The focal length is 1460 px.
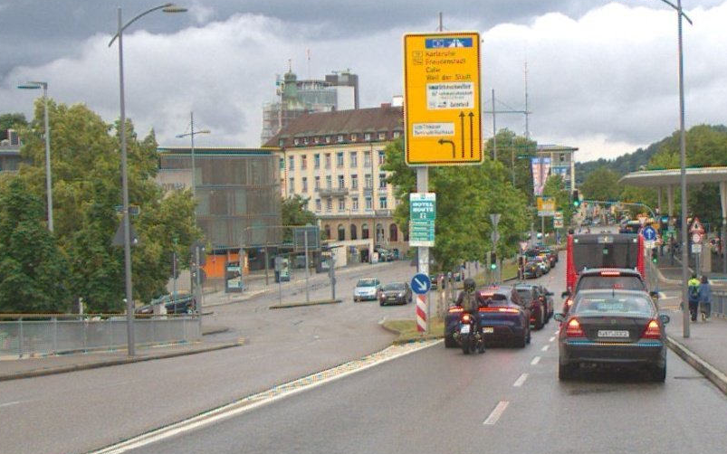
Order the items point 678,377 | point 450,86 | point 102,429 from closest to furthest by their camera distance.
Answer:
point 102,429 < point 678,377 < point 450,86

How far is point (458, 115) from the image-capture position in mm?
43186

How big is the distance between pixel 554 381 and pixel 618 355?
105 cm

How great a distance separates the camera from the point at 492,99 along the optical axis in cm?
4303

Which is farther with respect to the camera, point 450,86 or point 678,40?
point 450,86

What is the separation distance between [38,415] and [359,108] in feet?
86.7

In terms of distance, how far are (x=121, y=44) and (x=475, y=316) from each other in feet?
40.8

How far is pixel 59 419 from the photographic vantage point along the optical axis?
660 inches

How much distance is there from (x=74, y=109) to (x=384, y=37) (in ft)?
113

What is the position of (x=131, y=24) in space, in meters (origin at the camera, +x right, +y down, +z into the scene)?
(-5.93, -4.95, 38.39)

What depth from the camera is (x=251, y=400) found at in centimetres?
1886

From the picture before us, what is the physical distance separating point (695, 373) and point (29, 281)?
791 inches

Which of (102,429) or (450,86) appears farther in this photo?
(450,86)

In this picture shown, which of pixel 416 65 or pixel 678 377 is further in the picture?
pixel 416 65

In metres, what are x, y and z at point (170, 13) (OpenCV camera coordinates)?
(-4.88, -5.19, 37.92)

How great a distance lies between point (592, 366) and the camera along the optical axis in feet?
74.4

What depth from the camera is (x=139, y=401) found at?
19.2 m

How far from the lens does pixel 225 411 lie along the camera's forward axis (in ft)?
56.9

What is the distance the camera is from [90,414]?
17.5 meters

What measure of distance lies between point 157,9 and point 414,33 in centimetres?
849

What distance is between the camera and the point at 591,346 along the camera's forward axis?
2206cm

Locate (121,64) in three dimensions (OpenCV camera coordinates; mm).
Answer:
(-6188, -3974, 38295)

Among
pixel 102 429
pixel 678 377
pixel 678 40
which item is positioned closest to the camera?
pixel 102 429
